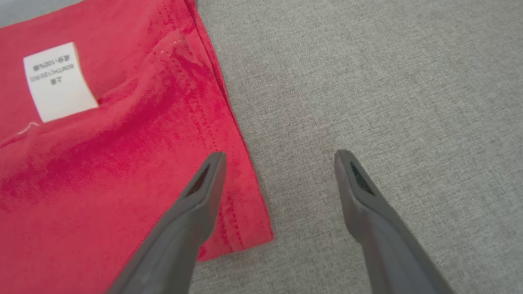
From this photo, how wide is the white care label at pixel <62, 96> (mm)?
25 millimeters
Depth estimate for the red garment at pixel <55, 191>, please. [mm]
140 millimeters
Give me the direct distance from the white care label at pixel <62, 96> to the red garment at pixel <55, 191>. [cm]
5.0 centimeters
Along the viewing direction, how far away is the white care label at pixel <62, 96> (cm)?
13.0 centimeters
